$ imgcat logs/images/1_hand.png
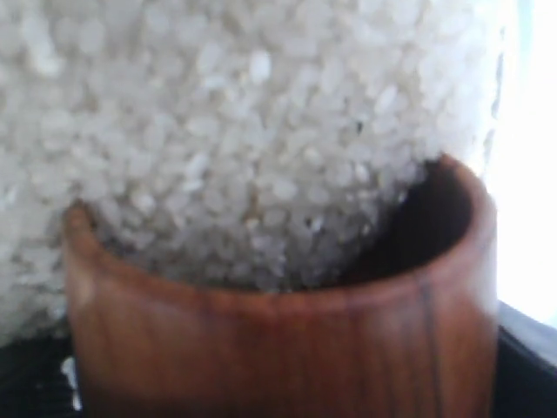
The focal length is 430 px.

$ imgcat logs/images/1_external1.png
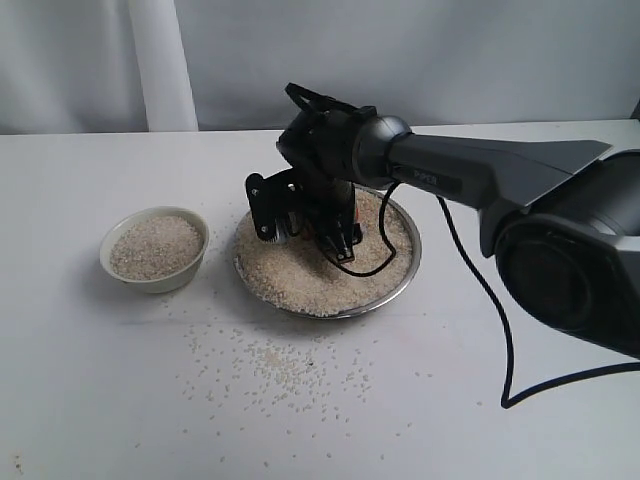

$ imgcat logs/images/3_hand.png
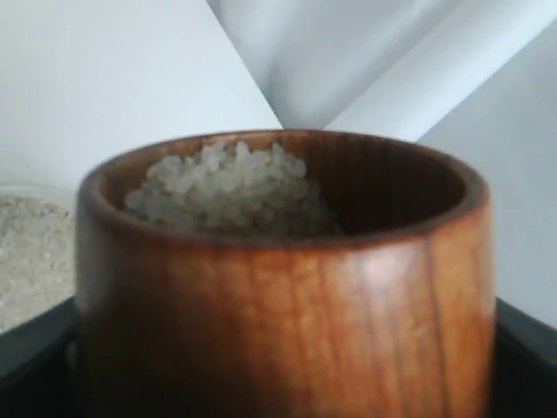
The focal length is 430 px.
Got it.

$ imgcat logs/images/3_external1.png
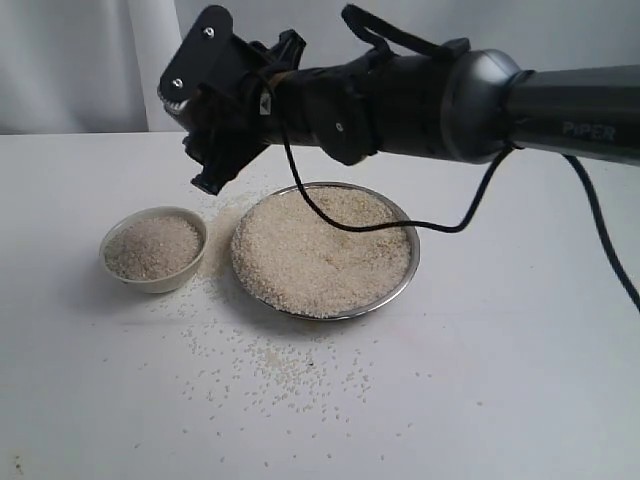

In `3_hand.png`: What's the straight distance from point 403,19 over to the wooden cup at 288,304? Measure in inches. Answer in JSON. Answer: {"result_in": 17}
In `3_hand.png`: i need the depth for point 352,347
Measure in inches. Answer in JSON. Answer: {"result_in": 2}
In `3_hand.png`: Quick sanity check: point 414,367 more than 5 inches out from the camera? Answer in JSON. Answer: {"result": false}
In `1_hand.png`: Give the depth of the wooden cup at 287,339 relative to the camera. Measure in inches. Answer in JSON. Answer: {"result_in": 2}
